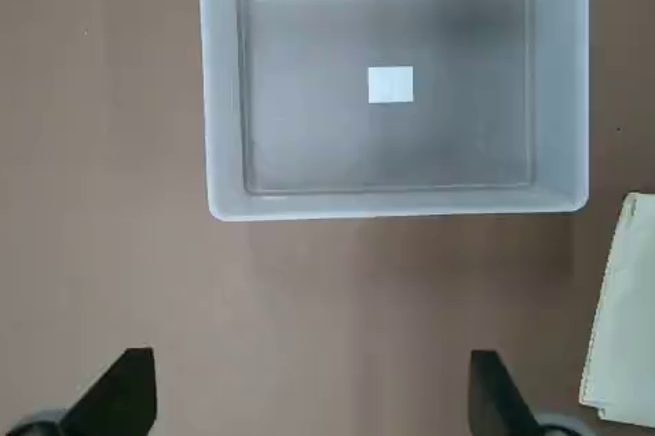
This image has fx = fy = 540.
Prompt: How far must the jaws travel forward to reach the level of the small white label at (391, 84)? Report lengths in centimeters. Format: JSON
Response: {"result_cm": 40.9}

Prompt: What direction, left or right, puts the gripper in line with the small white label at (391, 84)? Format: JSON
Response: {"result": "right"}

